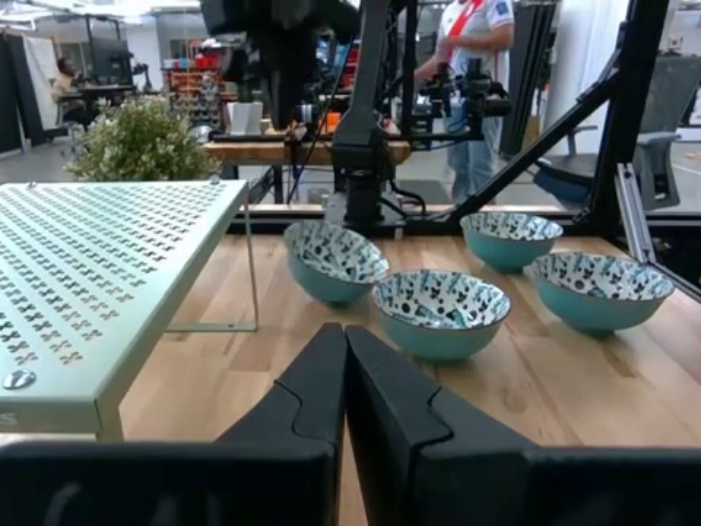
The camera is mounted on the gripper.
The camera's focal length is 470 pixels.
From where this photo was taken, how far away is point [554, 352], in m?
0.459 m
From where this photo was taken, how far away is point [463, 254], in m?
0.705 m
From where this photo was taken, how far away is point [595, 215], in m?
0.788 m
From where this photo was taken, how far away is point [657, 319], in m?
0.530 m
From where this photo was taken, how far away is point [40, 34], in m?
3.243 m
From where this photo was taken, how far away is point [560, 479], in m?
0.037 m
